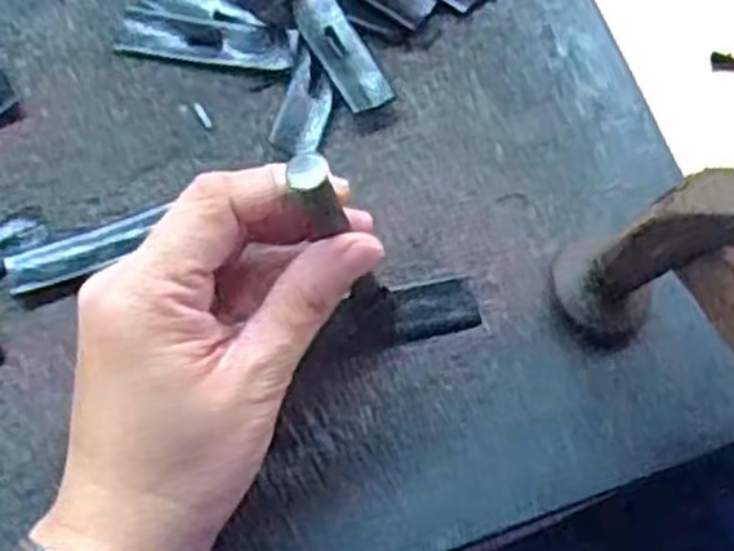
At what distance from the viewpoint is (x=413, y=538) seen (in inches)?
12.91

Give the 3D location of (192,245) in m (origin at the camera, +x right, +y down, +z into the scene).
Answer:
(-0.049, -0.008, 0.270)

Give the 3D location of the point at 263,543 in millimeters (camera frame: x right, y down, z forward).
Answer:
(-35, 90, 322)

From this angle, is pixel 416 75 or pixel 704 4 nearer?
pixel 416 75

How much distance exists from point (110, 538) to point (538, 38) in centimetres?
25.9

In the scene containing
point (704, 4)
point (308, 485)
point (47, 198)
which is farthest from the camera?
point (704, 4)

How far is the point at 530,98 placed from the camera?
38.9 centimetres

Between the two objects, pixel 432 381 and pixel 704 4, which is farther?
pixel 704 4

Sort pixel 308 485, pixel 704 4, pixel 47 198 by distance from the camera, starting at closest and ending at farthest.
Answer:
pixel 308 485 < pixel 47 198 < pixel 704 4

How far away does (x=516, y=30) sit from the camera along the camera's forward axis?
0.400 m

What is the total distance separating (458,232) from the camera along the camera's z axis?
14.42 inches

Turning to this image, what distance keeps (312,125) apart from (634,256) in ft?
0.436

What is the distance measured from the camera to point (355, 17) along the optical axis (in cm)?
39.1

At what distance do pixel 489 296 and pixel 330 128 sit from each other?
0.092 m

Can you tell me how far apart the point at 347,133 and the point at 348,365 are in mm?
95

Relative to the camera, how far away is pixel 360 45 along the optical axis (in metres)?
0.387

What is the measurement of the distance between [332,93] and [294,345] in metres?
0.131

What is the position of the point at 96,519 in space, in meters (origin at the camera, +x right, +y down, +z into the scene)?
(-0.076, 0.069, 0.272)

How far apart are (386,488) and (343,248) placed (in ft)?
0.308

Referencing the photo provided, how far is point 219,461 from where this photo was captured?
27.9 cm

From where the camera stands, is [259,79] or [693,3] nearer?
[259,79]

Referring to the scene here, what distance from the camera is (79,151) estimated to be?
378mm

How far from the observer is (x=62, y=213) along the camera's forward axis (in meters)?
0.367
